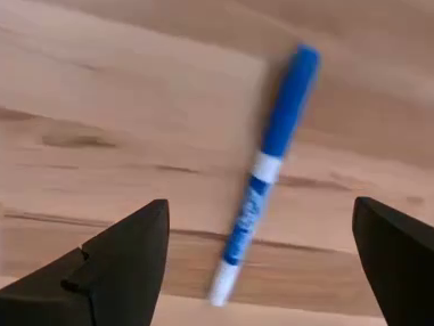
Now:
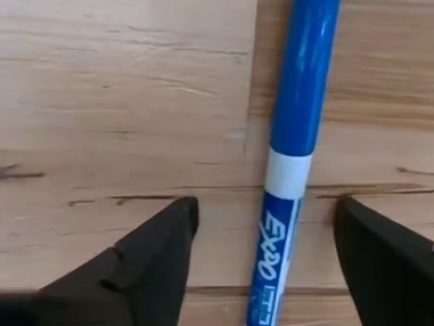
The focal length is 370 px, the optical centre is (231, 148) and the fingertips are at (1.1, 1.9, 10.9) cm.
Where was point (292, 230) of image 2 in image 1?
[265, 201]
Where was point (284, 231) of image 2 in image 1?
[259, 201]
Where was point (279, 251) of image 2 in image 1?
[255, 213]
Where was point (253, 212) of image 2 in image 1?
[238, 184]
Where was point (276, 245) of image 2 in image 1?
[254, 209]
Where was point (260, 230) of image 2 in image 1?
[240, 195]
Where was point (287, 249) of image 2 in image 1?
[260, 212]
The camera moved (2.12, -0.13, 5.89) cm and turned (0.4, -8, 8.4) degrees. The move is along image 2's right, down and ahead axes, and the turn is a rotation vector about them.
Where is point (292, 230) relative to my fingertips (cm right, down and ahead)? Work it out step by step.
Same point in image 1: (265, 201)
Lens distortion: small
Without the rotation = (265, 201) rotated by (-0.4, 8, -8.4) degrees = (326, 195)
Parallax in y = 195 − 230 = -35 px
Pixels from centre = 195 − 148 = 47 px
Depth = (focal length × move down − pixels from centre × move ahead) ÷ parallax = (370 × (-0.13) − 47 × 5.89) ÷ (-35) = (-48.1 − 276.83) ÷ (-35) = -324.93 ÷ (-35) = 9.3 cm
Right of the camera = (x − centre x) × depth ÷ focal length = (292 − 231) × 9.3 ÷ 370 = 1.5 cm
Down from the camera = (y − centre y) × depth ÷ focal length = (230 − 148) × 9.3 ÷ 370 = 2.1 cm
Offset = (right, down, depth) − fingertips = (1.5, 2.1, 9.3) − (1.1, 1.9, 10.9) = (0.4, 0.2, -1.6) cm
Would closing now pinch that exact spot? yes
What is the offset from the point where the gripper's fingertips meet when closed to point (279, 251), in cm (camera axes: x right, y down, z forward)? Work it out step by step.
Same point in image 1: (255, 213)
Lens distortion: small
Without the rotation = (255, 213) rotated by (-0.4, 8, -8.4) degrees = (317, 209)
Parallax in y = 209 − 251 = -42 px
Pixels from centre = 209 − 148 = 61 px
Depth = (focal length × move down − pixels from centre × move ahead) ÷ parallax = (370 × (-0.13) − 61 × 5.89) ÷ (-42) = (-48.1 − 359.29) ÷ (-42) = -407.39 ÷ (-42) = 9.7 cm
Right of the camera = (x − centre x) × depth ÷ focal length = (279 − 231) × 9.7 ÷ 370 = 1.3 cm
Down from the camera = (y − centre y) × depth ÷ focal length = (251 − 148) × 9.7 ÷ 370 = 2.7 cm
Offset = (right, down, depth) − fingertips = (1.3, 2.7, 9.7) − (1.1, 1.9, 10.9) = (0.2, 0.8, -1.2) cm
Would closing now pinch that exact spot? yes
